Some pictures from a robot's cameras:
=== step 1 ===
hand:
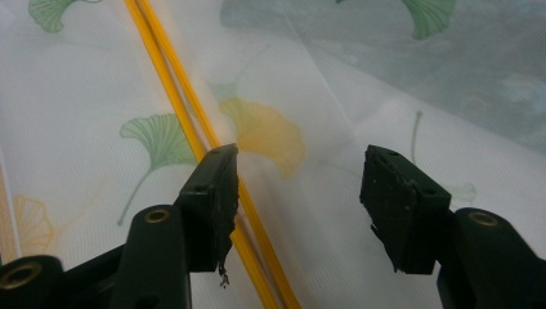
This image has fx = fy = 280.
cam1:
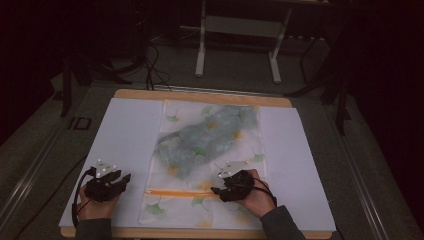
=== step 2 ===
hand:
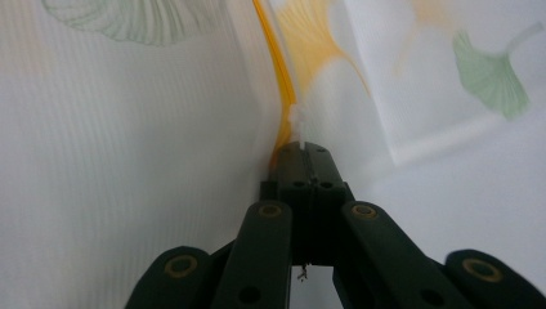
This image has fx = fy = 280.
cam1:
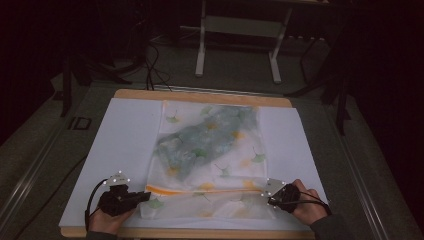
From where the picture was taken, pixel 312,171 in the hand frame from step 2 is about 8.8 cm away.
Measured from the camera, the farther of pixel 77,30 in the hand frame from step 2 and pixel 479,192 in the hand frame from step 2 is pixel 479,192 in the hand frame from step 2.
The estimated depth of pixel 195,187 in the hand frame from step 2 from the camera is 10.2 cm.
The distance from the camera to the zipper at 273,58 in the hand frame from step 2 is 12.2 cm.
